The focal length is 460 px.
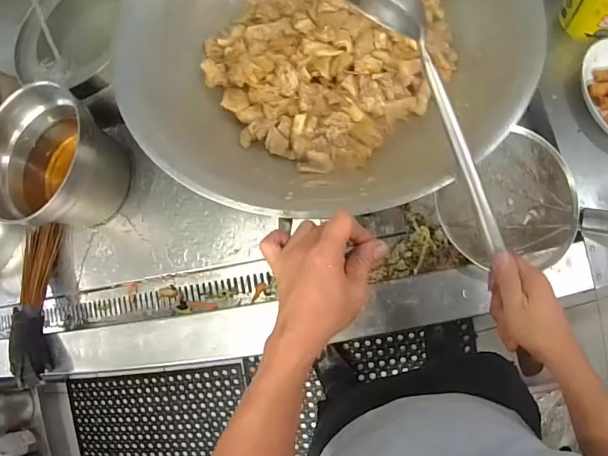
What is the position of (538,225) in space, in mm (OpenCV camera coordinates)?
(378, -6, 671)

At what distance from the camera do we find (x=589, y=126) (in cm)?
63.2

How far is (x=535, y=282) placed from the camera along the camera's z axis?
1.366 feet

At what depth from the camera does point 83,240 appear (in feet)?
2.657

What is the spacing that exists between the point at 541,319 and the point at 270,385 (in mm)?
264

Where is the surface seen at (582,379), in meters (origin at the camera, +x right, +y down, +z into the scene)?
(0.268, 0.144, 0.364)

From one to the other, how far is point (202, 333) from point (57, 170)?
0.412 m

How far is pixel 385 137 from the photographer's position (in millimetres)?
593

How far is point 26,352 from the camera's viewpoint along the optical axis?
0.687m

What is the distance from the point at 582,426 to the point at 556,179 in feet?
1.343

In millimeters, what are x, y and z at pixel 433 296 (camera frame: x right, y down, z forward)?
(190, 100, 649)

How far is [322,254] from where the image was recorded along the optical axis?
1.280 feet

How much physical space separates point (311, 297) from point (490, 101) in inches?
12.68

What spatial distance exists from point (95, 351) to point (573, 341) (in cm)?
73.4

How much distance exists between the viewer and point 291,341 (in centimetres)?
38.3

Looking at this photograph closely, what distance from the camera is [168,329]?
0.709m

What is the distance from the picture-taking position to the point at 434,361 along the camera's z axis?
124.2 centimetres
